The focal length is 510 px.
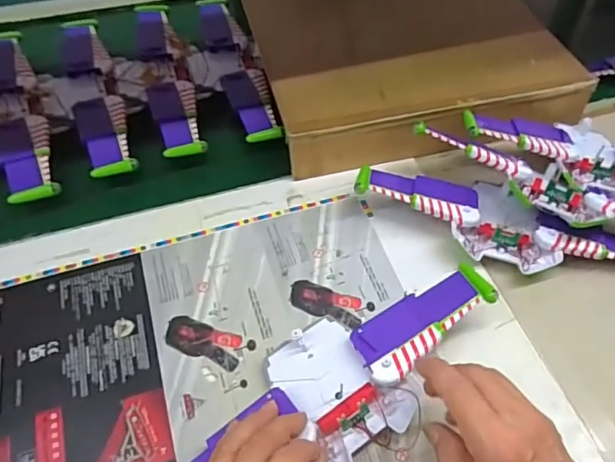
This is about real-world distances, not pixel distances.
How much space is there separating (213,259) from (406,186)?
19.5 centimetres

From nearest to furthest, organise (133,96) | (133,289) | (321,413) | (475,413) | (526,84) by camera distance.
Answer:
1. (475,413)
2. (321,413)
3. (133,289)
4. (526,84)
5. (133,96)

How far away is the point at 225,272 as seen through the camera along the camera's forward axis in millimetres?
475

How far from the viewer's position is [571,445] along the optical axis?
0.370 metres

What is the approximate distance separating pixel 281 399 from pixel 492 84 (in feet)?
1.285

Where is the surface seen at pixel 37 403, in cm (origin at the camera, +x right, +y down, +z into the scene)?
(-20.0, 13.0, 40.6)

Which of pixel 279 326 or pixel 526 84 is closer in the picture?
pixel 279 326

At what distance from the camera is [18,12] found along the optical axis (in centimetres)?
75.7

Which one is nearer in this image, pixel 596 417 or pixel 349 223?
pixel 596 417

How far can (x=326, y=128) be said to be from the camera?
1.682 ft

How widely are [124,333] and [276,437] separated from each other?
7.02 inches

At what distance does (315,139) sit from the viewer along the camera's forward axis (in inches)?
20.22

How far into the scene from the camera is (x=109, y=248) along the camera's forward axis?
19.75 inches

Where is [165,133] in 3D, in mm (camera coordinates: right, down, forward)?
(-147, -102, 559)

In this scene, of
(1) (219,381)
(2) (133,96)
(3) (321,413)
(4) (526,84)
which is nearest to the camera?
(3) (321,413)

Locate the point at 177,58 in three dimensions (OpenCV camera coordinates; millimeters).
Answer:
(-157, -212, 654)

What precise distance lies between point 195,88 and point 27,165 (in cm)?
19.1

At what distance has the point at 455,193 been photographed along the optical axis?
47.8 centimetres

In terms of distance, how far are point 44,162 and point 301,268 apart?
0.286 m

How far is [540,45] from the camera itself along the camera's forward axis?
0.572 meters

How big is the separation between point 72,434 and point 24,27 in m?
0.546

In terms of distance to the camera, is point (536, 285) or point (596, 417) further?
point (536, 285)

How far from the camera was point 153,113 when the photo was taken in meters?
0.576
